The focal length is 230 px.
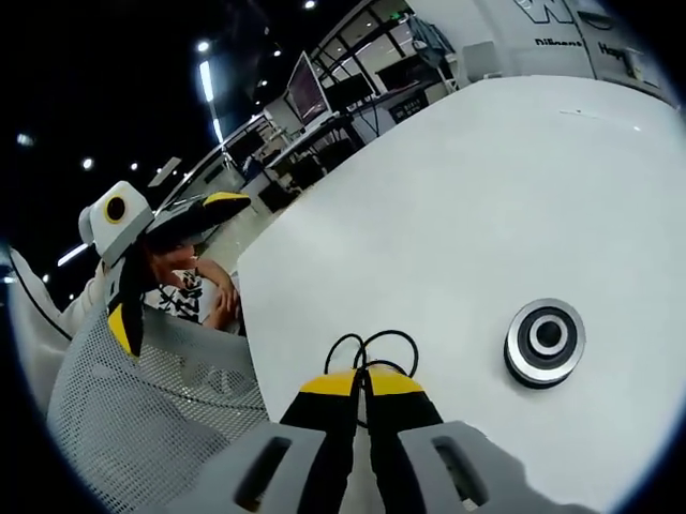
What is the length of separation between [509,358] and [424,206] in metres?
0.173

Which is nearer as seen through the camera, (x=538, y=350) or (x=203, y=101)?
(x=538, y=350)

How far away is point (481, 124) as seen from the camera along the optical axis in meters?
0.293

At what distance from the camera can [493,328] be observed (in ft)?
0.346

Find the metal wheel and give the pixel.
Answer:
[546, 341]

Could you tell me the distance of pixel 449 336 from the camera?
4.66 inches

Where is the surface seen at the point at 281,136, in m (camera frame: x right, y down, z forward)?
(-1.375, -2.426, 3.698)

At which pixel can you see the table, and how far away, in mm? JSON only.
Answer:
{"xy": [461, 193], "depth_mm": 200}

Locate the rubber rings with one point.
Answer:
(366, 343)

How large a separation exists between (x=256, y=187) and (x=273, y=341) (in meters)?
3.844

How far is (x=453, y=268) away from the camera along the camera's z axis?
0.149 m

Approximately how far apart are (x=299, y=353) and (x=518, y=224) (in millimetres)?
202

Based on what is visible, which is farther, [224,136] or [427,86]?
[224,136]

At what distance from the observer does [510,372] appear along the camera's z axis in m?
0.083

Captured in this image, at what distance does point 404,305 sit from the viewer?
153 millimetres

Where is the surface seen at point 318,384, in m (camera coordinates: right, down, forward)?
(-0.015, 0.051, 0.085)

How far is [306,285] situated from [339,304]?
6.4 centimetres

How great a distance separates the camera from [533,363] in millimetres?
67

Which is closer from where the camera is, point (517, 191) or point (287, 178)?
point (517, 191)

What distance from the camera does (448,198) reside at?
206 mm

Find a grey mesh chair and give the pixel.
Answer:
[140, 407]
